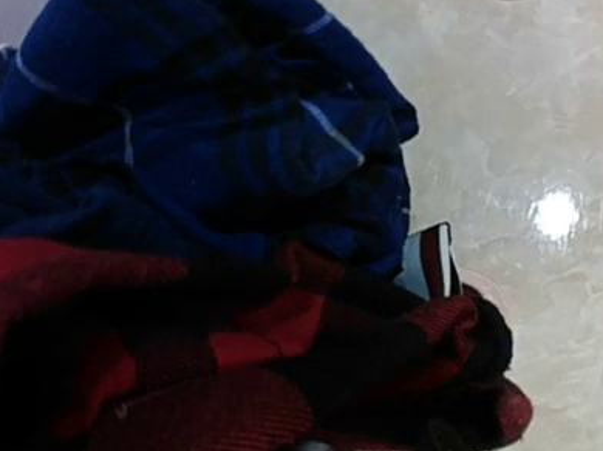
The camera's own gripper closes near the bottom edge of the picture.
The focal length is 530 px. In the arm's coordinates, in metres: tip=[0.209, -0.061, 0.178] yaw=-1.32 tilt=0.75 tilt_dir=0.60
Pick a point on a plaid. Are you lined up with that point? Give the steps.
Plaid: at (224, 352)
Spot straight below the gripper: (342, 429)
Gap right in the image ~ -0.012 m
Gap up in the image ~ 0.019 m
Image right, in the arm's axes = (cos(yaw), sin(yaw)) = (cos(-1.32), sin(-1.32)) = (0.248, -0.969)
Image up, in the arm's axes = (-sin(yaw), cos(yaw)) = (0.969, 0.248)
Move = gap right * image right + gap up * image up = -0.012 * (0.248, -0.969) + 0.019 * (0.969, 0.248) = (0.015, 0.016) m
Goal = tip + move = (0.209, -0.061) + (0.015, 0.016) = (0.224, -0.045) m
Distance to move = sqrt(0.015**2 + 0.016**2) = 0.022 m
Lined up (within 0.02 m)? 0.022 >= 0.02, so no
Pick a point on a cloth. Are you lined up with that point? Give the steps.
Cloth: at (184, 110)
Spot straight below the gripper: (342, 429)
Gap right in the image ~ -0.046 m
Gap up in the image ~ 0.082 m
Image right, in the arm's axes = (cos(yaw), sin(yaw)) = (cos(-1.32), sin(-1.32)) = (0.248, -0.969)
Image up, in the arm's axes = (-sin(yaw), cos(yaw)) = (0.969, 0.248)
Move = gap right * image right + gap up * image up = -0.046 * (0.248, -0.969) + 0.082 * (0.969, 0.248) = (0.068, 0.065) m
Goal = tip + move = (0.209, -0.061) + (0.068, 0.065) = (0.277, 0.004) m
Distance to move = sqrt(0.068**2 + 0.065**2) = 0.094 m
Lined up (within 0.02 m)? 0.094 >= 0.02, so no
